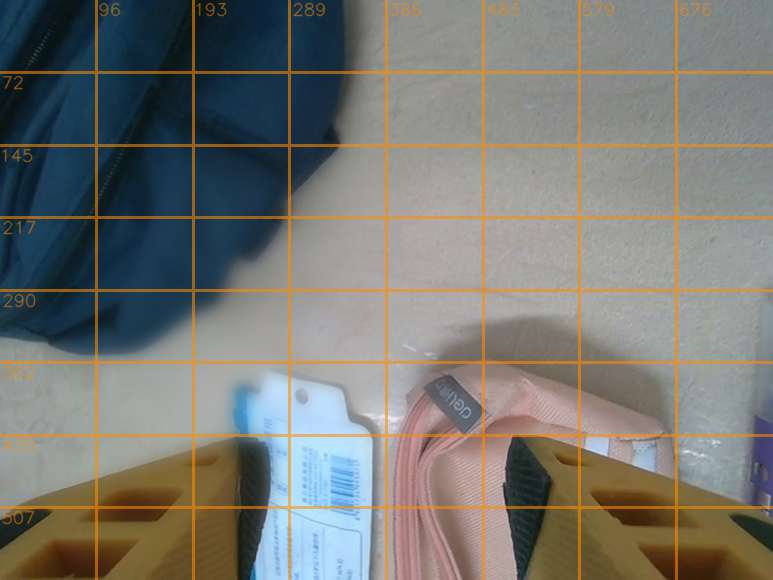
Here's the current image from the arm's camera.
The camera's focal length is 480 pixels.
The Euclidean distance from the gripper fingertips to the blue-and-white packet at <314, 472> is 16 centimeters.
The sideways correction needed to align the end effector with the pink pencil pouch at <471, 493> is 3 centimeters right.
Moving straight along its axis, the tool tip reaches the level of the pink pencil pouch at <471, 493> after 7 centimeters.
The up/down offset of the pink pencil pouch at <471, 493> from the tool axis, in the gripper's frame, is 9 centimeters down.
